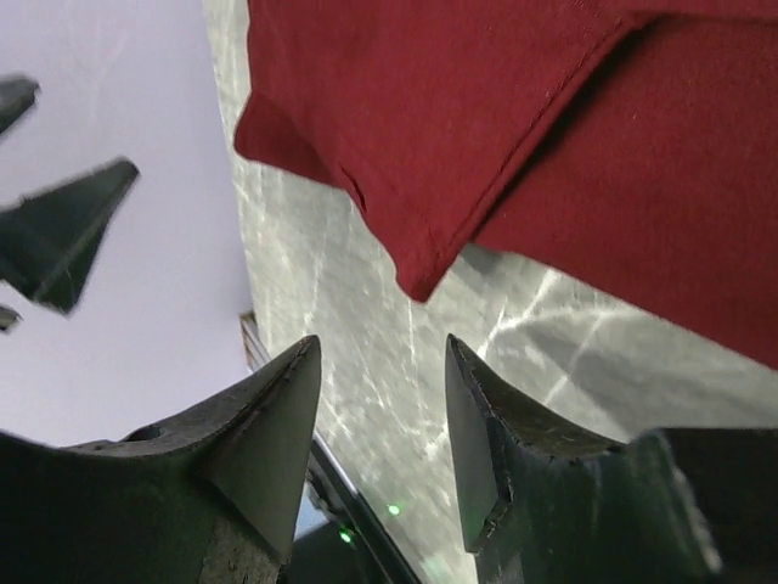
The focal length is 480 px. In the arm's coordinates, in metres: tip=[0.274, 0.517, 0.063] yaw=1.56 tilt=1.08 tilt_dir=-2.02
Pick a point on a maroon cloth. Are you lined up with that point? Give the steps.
Maroon cloth: pixel (581, 136)
Where the gripper would land if it went straight down: (487, 313)
Error right in the image: about 0.033 m
Error up in the image: about 0.065 m
Image right, in the arm's axes = (cos(yaw), sin(yaw)) = (cos(1.56), sin(1.56)) = (0.011, 1.000)
Image up, in the arm's axes = (-sin(yaw), cos(yaw)) = (-1.000, 0.011)
Move = error right * image right + error up * image up = 0.033 * (0.011, 1.000) + 0.065 * (-1.000, 0.011) = (-0.065, 0.034) m
New position = tip + move = (0.274, 0.517) + (-0.065, 0.034) = (0.209, 0.551) m
Length of the move = sqrt((-0.065)^2 + 0.034^2) = 0.073 m
Lined up (within 0.02 m)? 0.073 >= 0.02, so no
